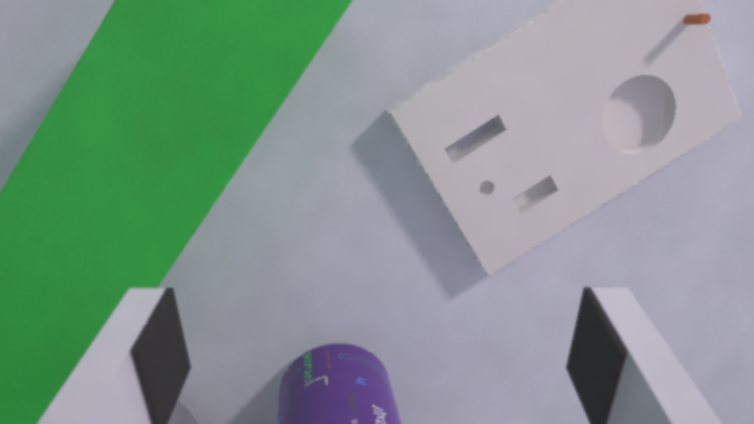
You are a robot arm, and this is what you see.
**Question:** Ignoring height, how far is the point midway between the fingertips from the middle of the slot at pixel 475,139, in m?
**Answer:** 0.061 m.

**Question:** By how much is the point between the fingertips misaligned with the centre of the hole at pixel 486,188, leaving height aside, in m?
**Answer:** 0.063 m.

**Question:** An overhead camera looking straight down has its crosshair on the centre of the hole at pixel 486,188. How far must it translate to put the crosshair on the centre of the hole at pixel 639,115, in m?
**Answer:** 0.073 m.

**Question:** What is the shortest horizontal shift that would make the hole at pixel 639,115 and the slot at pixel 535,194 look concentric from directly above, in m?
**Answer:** 0.055 m.

